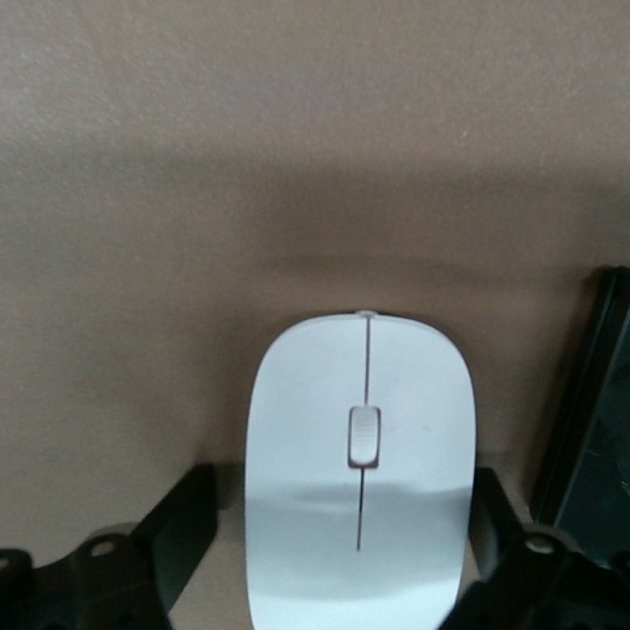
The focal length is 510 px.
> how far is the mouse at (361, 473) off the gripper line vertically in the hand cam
Jog 28 millimetres up.
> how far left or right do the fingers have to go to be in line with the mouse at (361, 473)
From here, 7 millimetres to the right.
